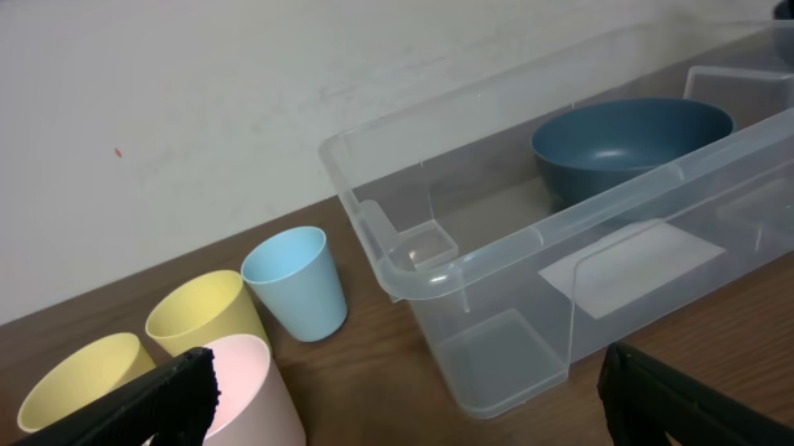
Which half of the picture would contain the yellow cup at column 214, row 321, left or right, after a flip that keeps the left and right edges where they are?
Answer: left
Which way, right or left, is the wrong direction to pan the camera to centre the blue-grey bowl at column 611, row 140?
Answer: left
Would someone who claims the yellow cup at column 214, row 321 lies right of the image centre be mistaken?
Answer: yes
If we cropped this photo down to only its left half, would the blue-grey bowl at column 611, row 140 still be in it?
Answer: no
